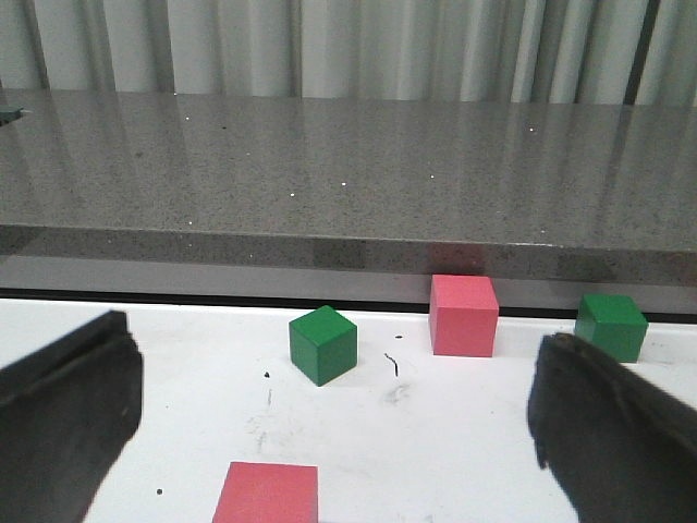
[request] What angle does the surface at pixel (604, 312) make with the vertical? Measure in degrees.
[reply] 87
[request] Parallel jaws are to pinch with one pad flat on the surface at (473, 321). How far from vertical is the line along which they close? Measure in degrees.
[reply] 90
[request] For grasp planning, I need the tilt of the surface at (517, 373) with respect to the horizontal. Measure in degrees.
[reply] 0
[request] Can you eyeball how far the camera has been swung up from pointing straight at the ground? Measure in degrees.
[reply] 59
